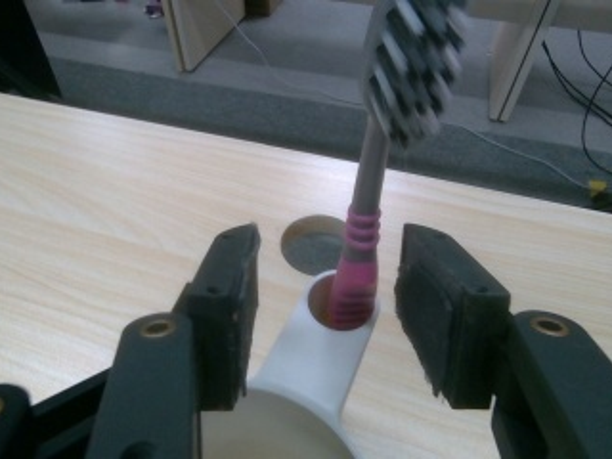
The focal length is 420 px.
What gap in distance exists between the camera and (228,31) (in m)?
1.815

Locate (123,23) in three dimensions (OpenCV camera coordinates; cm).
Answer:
(-86.6, -97.4, 192.9)

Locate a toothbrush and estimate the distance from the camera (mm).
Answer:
(362,259), 88 mm

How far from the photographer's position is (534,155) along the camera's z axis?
1369 mm

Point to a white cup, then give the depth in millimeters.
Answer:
(308, 381), 107 millimeters

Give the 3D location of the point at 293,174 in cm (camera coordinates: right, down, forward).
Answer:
(-1.0, -4.0, 30.7)

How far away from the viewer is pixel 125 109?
1.486 metres

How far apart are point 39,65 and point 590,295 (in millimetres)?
1462

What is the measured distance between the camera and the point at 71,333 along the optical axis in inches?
8.67

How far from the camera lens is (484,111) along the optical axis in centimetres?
152.2

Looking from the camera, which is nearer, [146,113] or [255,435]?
[255,435]

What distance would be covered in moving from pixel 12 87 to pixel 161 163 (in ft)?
4.200

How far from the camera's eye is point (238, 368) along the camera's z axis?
0.075 m

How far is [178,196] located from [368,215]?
22.8cm

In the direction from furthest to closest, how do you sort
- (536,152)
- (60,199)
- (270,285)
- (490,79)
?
(490,79), (536,152), (60,199), (270,285)

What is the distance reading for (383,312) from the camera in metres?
0.233

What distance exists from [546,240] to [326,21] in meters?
1.970

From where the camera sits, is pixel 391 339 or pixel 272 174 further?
pixel 272 174

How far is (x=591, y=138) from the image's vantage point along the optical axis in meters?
1.428
